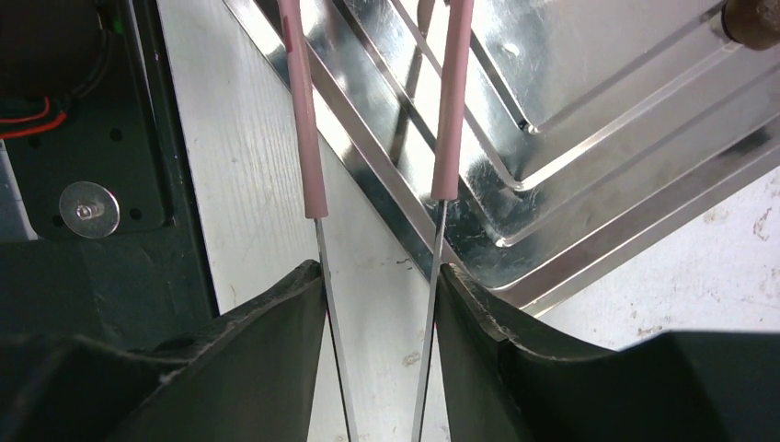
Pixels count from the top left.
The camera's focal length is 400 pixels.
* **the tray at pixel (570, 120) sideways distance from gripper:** 10.0 cm right
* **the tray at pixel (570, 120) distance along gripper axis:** 9.3 cm
